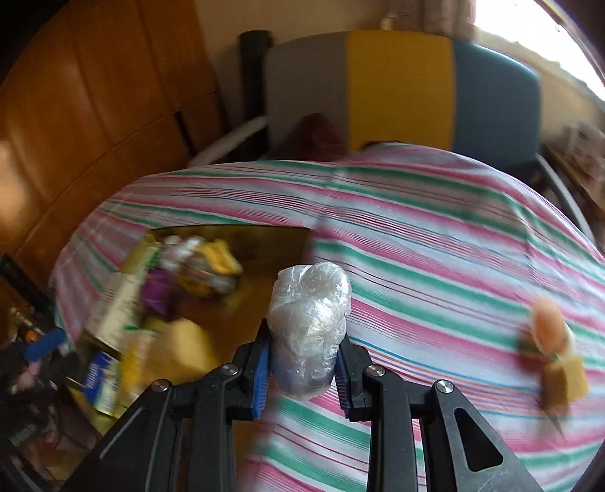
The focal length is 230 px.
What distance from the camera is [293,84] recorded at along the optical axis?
2.371 feet

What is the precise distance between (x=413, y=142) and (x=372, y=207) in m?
0.57

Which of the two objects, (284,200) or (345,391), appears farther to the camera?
(284,200)

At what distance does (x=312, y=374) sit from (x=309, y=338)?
0.02 m

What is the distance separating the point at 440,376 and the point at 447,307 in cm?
7.7

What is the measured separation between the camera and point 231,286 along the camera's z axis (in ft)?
0.87

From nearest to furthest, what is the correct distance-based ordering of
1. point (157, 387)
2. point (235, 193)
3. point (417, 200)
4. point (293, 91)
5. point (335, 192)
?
1. point (157, 387)
2. point (417, 200)
3. point (335, 192)
4. point (235, 193)
5. point (293, 91)

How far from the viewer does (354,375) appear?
77 mm

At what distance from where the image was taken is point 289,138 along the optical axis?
86.8 cm

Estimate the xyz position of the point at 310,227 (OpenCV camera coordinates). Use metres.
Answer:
(0.013, -0.051, 0.317)

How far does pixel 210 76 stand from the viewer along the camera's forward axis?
3.190 ft

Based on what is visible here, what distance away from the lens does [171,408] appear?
58mm

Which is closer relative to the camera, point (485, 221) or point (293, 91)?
point (485, 221)

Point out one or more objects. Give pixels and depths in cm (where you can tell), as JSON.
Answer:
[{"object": "yellow sponge", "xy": [564, 378]}, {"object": "gold tray", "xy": [264, 242], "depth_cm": 26.9}]

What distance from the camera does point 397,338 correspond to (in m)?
0.20

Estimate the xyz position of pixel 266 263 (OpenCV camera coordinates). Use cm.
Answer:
(-4.2, -0.2, 28.6)

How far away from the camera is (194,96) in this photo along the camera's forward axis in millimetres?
951

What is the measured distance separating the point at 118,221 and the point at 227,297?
50.5 centimetres
